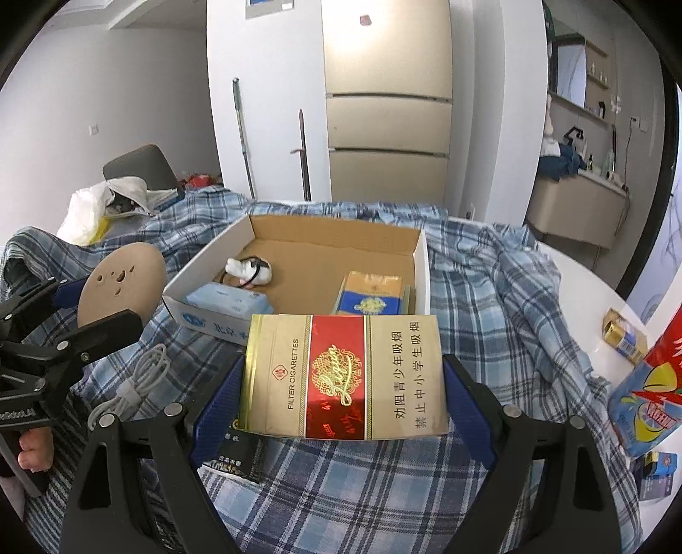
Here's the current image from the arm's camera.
Please verify whether the lens is less than 10 cm from the blue-and-orange carton at (371, 294). no
Range to the blue tissue pack at (230, 301)? Measure in centimeters. Number only. 21.9
Compute the depth of the red-and-gold carton at (341, 377) in camera coordinates. Measure in centimeters. Number only. 10.0
How far from the camera would you say point (328, 321) is? Measure in centimeters. Number only. 11.4
Determine whether point (455, 108) is positioned at a distance of less than 58 cm from the camera. no
Hey, which is nearer the camera, point (226, 200) or point (133, 272)? point (133, 272)
Range to point (485, 275)? Measure in centimeters. Number only. 27.8
